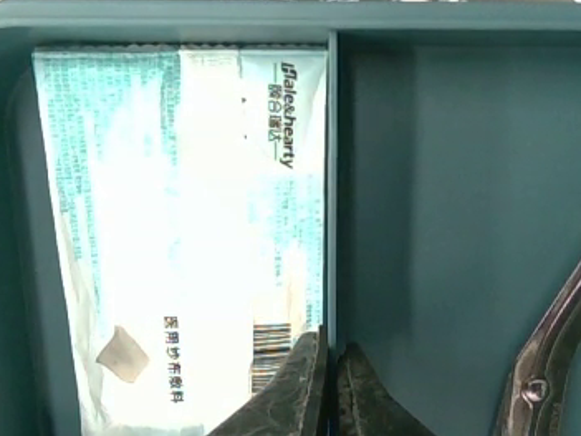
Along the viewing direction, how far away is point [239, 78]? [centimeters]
~13.6 cm.
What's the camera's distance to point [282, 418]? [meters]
~0.094 m.
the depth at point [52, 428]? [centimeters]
~16.2 cm.
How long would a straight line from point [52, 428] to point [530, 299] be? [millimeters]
~121 mm.
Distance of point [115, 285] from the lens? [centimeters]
~14.4 cm.
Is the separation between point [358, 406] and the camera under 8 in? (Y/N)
Y.
